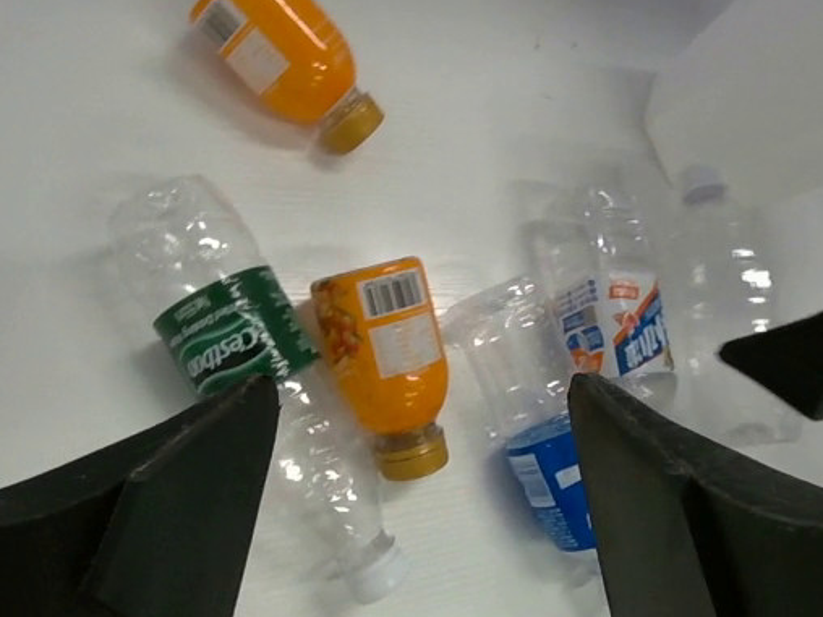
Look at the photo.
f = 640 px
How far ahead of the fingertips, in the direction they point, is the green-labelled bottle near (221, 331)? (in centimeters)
9.1
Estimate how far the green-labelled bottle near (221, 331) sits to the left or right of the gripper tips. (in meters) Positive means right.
-0.094
